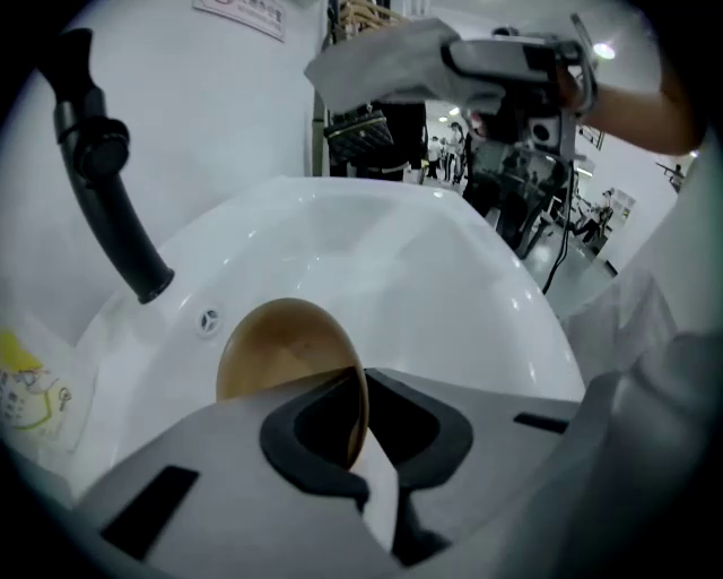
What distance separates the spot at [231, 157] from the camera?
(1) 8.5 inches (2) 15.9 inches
1
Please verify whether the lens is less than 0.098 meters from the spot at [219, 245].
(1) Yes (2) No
2
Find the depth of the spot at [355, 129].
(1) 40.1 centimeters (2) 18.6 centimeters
1
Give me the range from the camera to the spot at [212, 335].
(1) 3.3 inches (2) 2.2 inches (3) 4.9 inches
3
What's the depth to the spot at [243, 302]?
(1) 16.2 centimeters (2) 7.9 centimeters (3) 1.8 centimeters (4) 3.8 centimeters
1
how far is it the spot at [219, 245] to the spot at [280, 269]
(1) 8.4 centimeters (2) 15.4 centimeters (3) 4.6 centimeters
1
